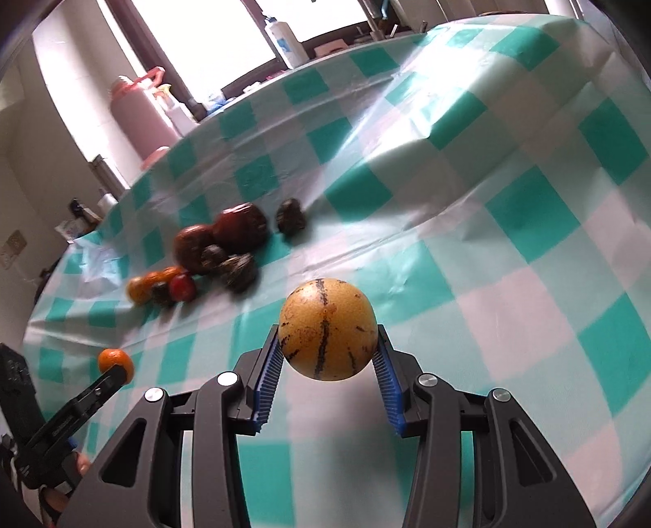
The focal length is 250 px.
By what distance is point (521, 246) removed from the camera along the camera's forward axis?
0.425 feet

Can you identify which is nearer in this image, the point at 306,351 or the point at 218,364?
the point at 306,351

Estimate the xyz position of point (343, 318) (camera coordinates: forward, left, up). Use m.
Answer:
(0.095, -0.007, -0.021)

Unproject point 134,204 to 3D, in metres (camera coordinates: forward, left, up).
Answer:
(0.368, 0.361, 0.115)

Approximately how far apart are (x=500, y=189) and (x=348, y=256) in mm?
131

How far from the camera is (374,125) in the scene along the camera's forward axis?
0.805ft

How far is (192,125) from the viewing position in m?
0.783

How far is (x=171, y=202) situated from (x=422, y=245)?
37.3 cm

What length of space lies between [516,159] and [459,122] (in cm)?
5.2

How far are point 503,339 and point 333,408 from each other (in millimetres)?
99

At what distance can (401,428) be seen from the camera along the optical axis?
0.194 feet

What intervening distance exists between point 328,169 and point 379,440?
26.1 cm

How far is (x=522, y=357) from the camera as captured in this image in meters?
0.092

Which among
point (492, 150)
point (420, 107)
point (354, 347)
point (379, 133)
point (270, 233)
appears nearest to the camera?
point (354, 347)

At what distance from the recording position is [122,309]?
1.012 feet

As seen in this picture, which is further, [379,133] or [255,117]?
[255,117]

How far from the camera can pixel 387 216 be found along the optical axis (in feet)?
0.686

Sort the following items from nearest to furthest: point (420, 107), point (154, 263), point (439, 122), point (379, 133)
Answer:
point (439, 122), point (420, 107), point (379, 133), point (154, 263)

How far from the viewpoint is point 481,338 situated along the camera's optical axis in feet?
0.364

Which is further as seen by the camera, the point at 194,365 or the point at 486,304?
the point at 194,365

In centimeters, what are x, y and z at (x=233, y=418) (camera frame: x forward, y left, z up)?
(6.0, 2.7, -4.5)

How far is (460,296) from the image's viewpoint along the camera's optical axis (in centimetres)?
13.4

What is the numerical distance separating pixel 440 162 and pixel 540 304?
0.127 meters
